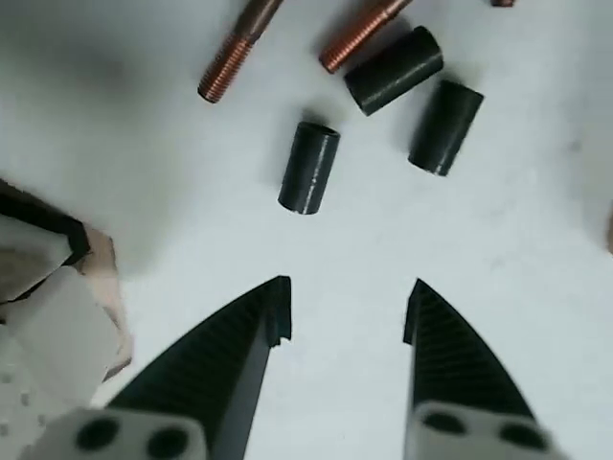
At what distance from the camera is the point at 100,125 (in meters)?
0.171

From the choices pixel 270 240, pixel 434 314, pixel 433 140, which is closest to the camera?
pixel 434 314

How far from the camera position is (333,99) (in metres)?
0.175

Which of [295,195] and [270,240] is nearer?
[295,195]

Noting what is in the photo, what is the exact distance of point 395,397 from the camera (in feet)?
0.795

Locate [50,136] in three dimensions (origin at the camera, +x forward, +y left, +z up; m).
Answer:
(0.171, 0.105, 0.037)

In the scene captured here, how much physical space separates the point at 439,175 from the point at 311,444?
0.172 metres

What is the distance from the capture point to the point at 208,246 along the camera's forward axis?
0.195 m

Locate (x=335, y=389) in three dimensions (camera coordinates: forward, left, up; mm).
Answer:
(235, -11, -87)

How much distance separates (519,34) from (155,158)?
154 millimetres

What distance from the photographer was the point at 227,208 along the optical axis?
0.189 metres

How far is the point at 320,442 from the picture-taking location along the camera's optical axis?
9.84 inches

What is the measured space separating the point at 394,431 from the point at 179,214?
175 mm

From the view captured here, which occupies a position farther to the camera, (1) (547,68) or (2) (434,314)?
(1) (547,68)

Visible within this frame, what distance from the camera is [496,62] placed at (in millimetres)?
175

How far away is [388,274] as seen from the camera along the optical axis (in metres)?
0.210

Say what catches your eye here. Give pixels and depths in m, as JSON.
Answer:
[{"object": "table", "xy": [536, 241], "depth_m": 0.210}]

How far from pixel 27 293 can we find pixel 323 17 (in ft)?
0.477
